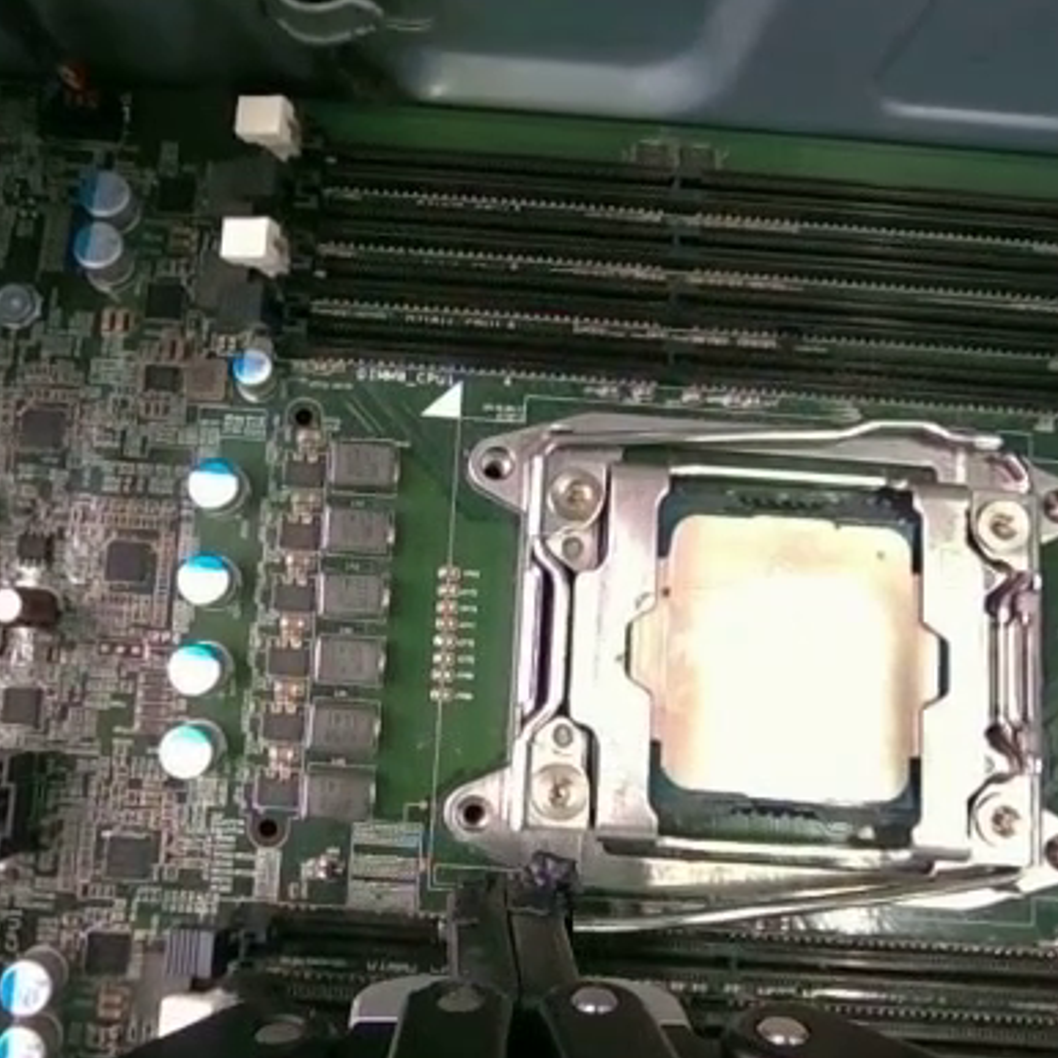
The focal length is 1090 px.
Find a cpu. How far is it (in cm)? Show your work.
Position in the image: (788, 648)
Edge pixels: (628, 642), (923, 672)
Span in the image = √((923 − 628)² + (672 − 642)²) = 297 px
Actual span ≈ 4.7 cm
Distance from the camera = focal length × actual span ÷ span in the image = 1090 × 4.7 ÷ 297 = 17.2 cm
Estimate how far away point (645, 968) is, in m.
0.167
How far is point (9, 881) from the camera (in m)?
0.170
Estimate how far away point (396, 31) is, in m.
0.176
